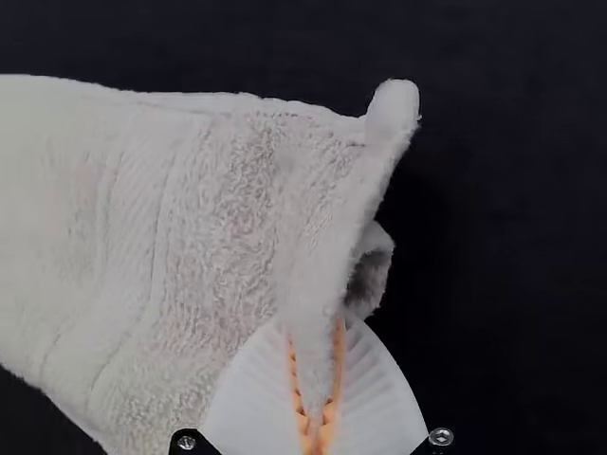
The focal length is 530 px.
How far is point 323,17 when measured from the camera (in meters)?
0.17

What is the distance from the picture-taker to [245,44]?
6.80 inches

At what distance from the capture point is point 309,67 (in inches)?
6.38

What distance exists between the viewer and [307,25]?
16.7cm

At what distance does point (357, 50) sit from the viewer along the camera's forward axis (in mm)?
158

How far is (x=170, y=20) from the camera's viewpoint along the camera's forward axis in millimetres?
189

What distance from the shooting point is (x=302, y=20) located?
0.17 meters

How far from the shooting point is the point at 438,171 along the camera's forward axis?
0.473ft
